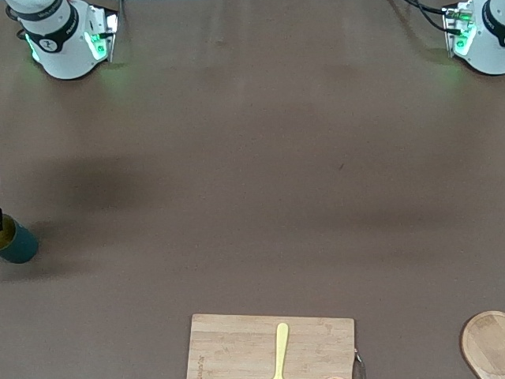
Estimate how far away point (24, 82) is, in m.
1.290
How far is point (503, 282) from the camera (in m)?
1.089
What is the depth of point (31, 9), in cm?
108.7
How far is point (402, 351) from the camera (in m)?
1.042
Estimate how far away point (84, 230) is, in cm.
115.4
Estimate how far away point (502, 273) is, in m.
1.098
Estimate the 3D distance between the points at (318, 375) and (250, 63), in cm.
76.3
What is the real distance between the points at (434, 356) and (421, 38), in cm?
79.7
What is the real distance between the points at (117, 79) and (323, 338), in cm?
80.9
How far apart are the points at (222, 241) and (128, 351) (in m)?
0.300
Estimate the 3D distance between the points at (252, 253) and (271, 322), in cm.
16.0
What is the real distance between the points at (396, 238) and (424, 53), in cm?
51.1
